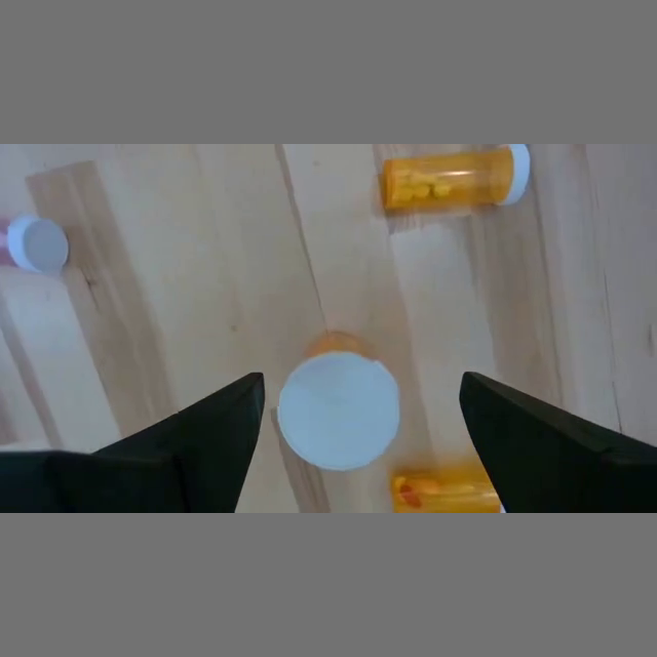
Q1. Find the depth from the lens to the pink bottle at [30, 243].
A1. It's about 6.0 inches away.

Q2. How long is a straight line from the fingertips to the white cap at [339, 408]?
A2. Distance is 0.6 inches.

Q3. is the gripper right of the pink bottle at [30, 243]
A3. Yes

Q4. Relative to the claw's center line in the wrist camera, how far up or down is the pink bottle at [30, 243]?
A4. Nudge it 1.6 inches up.

